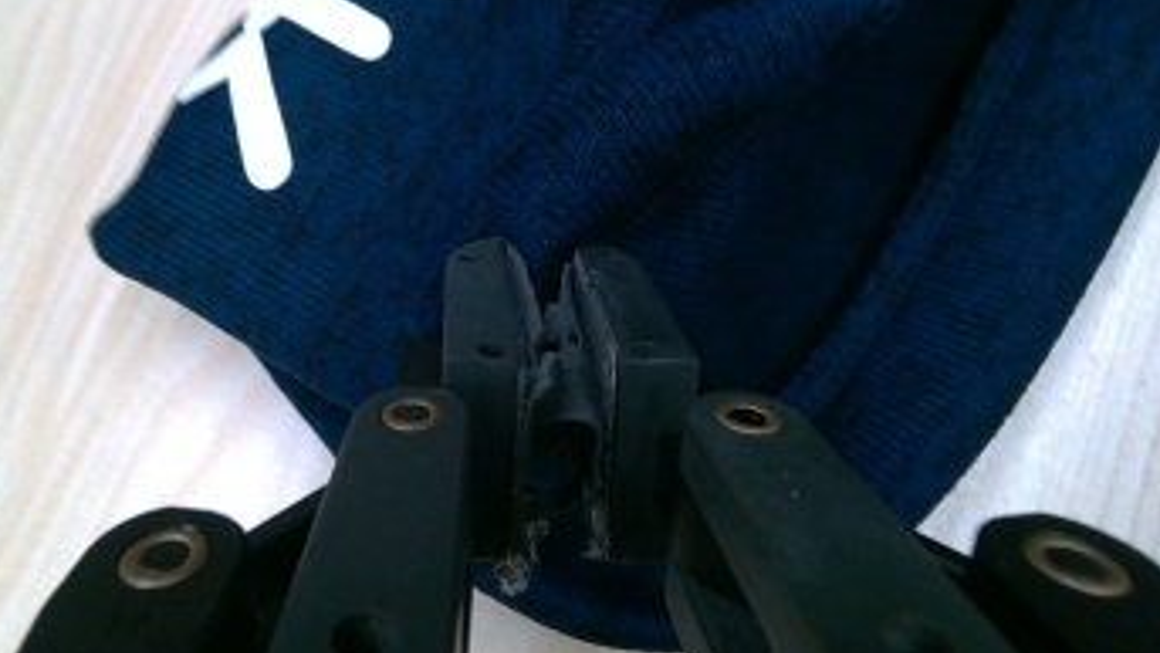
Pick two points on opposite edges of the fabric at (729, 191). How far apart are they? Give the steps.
Physical size ≈ 17.6 cm
Opposite edges: (130, 191), (1134, 191)
Size in the image = 1134 - 130 = 1004 px
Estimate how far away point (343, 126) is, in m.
0.137
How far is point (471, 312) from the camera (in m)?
0.088
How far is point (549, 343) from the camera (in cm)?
9.7
